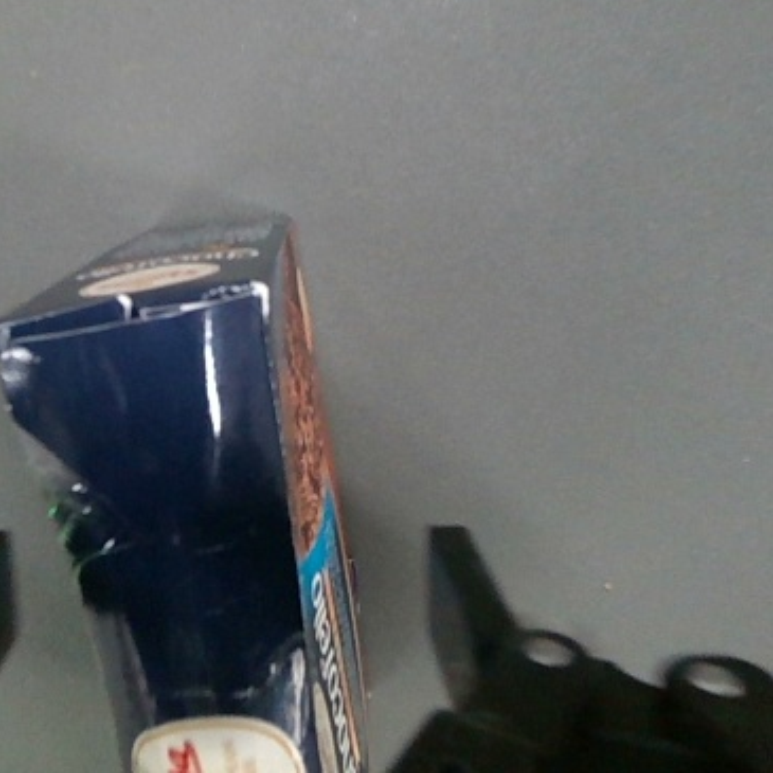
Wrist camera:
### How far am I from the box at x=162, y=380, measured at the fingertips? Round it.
I estimate 6 centimeters.

